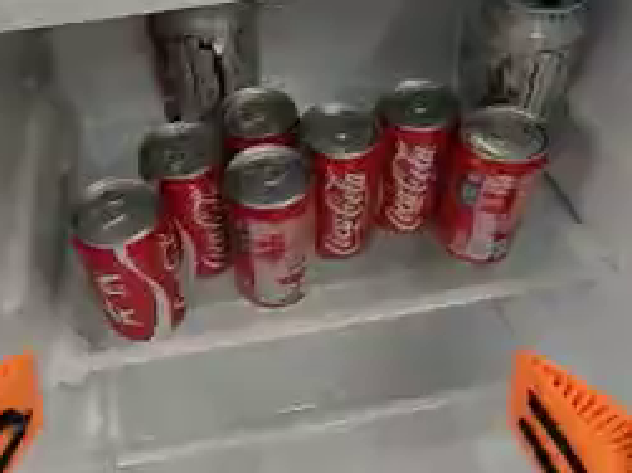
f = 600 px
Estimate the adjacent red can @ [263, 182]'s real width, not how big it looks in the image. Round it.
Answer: around 5 cm
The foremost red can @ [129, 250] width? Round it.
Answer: around 5 cm
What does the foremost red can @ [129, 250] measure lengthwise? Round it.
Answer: around 11 cm
